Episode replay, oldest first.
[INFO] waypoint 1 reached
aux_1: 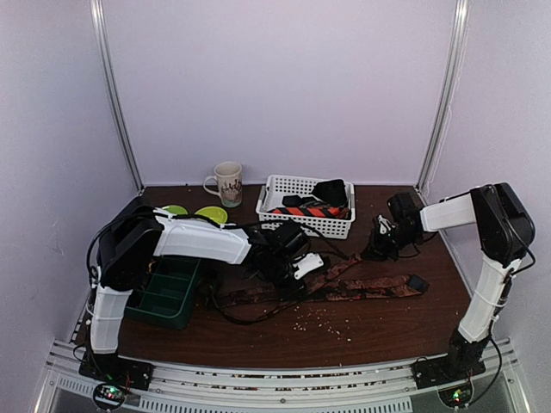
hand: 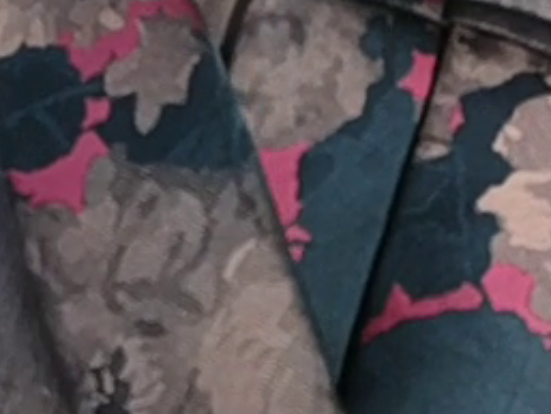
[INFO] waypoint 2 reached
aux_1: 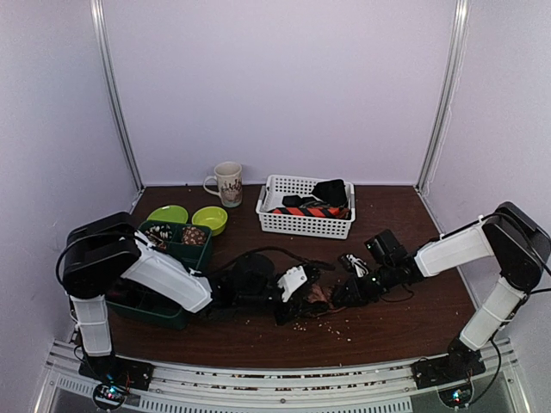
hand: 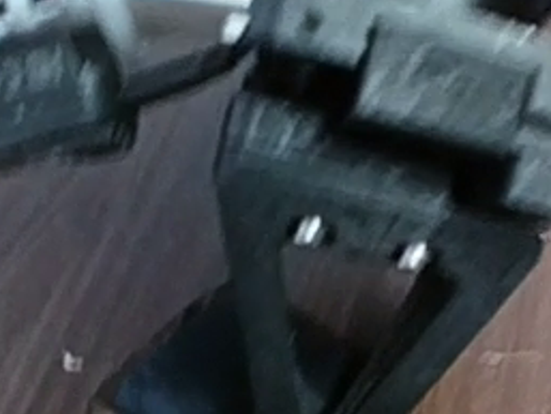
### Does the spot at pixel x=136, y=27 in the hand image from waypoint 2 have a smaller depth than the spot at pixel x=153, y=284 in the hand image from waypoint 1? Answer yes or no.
no

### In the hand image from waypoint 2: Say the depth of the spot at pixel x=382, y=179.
13.0 centimetres

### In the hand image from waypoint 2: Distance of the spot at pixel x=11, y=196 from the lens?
26.0 centimetres

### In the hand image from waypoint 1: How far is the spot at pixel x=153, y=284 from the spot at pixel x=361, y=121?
3.7 centimetres

